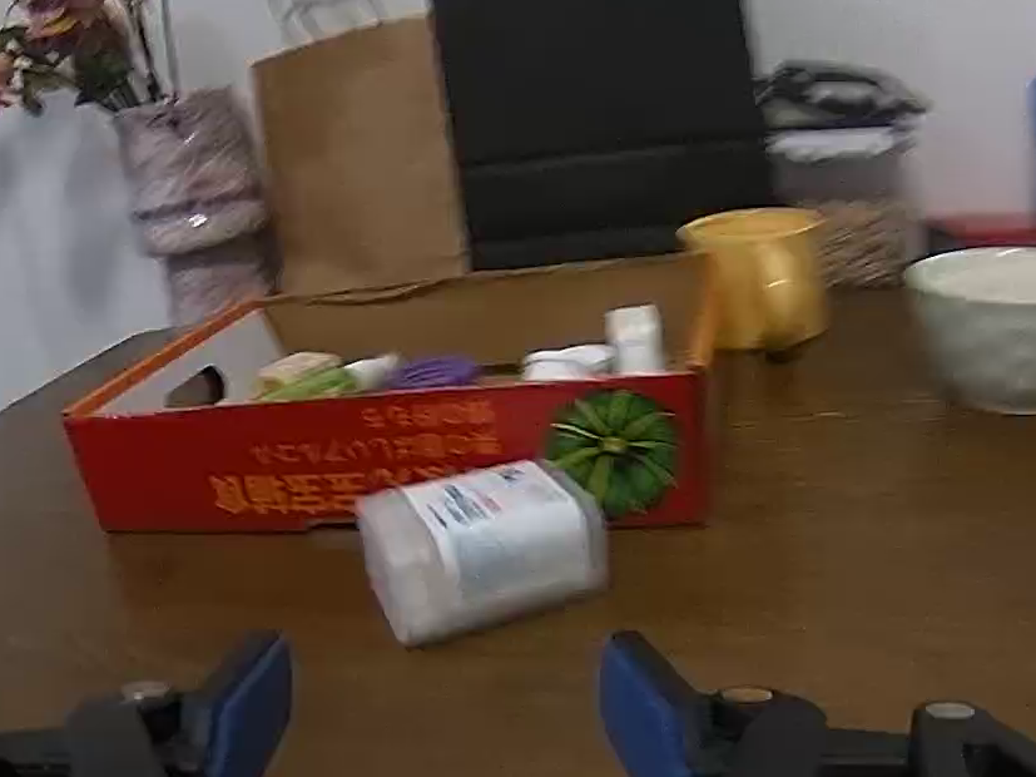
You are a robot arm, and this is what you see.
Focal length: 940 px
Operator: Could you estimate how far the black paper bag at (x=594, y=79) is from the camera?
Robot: about 68.3 centimeters
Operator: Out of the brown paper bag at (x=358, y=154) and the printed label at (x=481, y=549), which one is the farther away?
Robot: the brown paper bag
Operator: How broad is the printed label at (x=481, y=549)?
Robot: about 5.5 centimeters
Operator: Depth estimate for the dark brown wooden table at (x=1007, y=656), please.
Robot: about 26.8 centimeters
